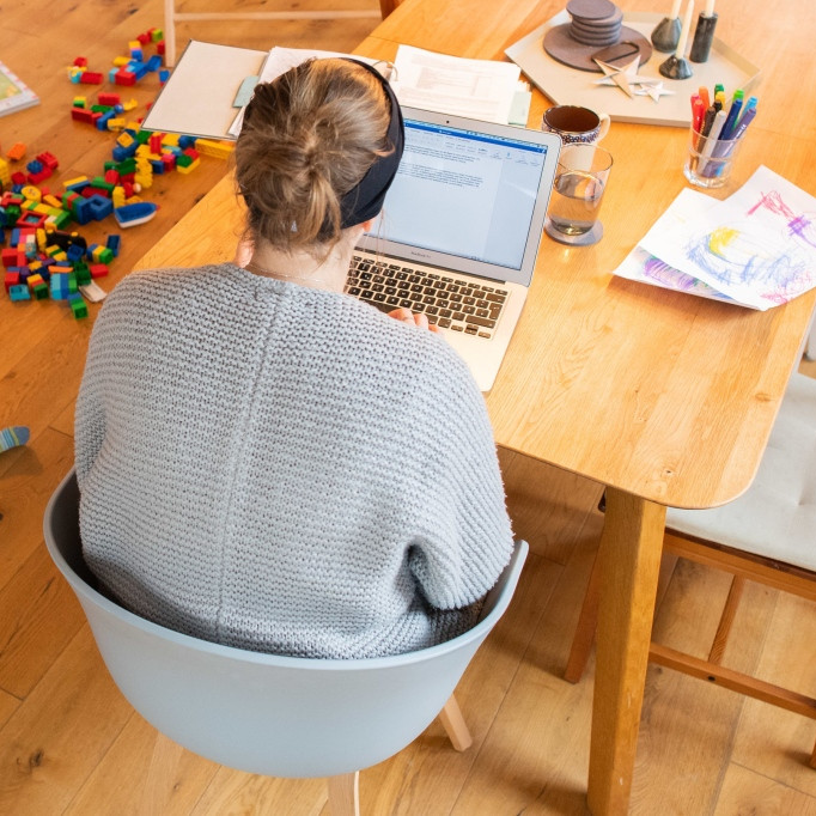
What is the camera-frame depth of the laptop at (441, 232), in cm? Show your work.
Edges: (559, 138), (480, 387)
Real span across the line of sight ≈ 36.1 cm
Span in pixels = sqrt((559 - 480)^2 + (387 - 138)^2) = 261 px
Focal length ≈ 1070 px
Depth = focal length * real span / span in pixels = 1070 * 36.1 / 261 = 148.0 cm
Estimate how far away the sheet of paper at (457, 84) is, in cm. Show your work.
Edges: (393, 65), (523, 86)
Real span across the line of sight ≈ 23.0 cm
Span in pixels = sqrt((523 - 393)^2 + (86 - 65)^2) = 132 px
Depth = focal length * real span / span in pixels = 1070 * 23.0 / 132 = 186.4 cm
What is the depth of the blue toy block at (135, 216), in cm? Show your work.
Edges: (115, 219), (158, 207)
Real span across the line of sight ≈ 11.5 cm
Span in pixels = sqrt((158 - 115)^2 + (219 - 207)^2) = 45 px
Depth = focal length * real span / span in pixels = 1070 * 11.5 / 45 = 273.4 cm
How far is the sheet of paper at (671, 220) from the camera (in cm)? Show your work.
Edges: (613, 271), (740, 305)
Real span across the line of sight ≈ 18.8 cm
Span in pixels = sqrt((740 - 613)^2 + (305 - 271)^2) = 131 px
Depth = focal length * real span / span in pixels = 1070 * 18.8 / 131 = 153.6 cm
